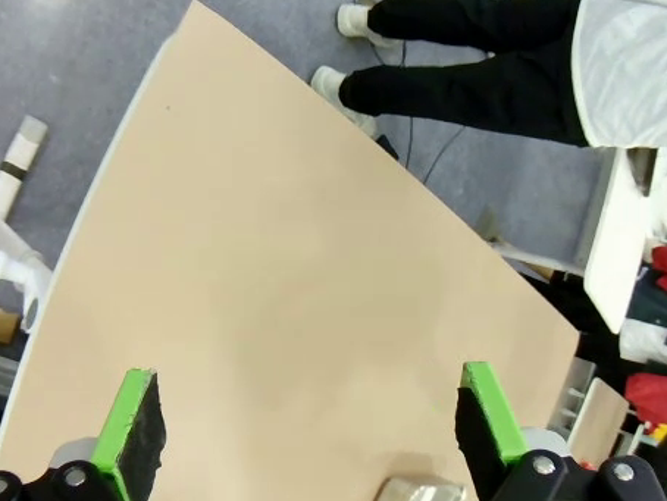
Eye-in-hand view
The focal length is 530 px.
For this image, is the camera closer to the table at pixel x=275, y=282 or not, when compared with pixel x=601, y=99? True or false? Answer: true
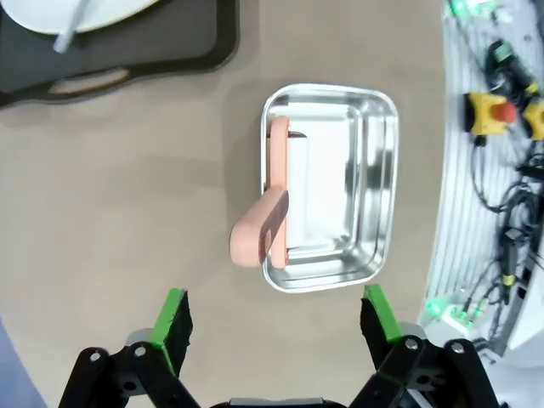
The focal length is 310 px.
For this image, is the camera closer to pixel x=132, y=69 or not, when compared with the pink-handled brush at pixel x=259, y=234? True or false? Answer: false
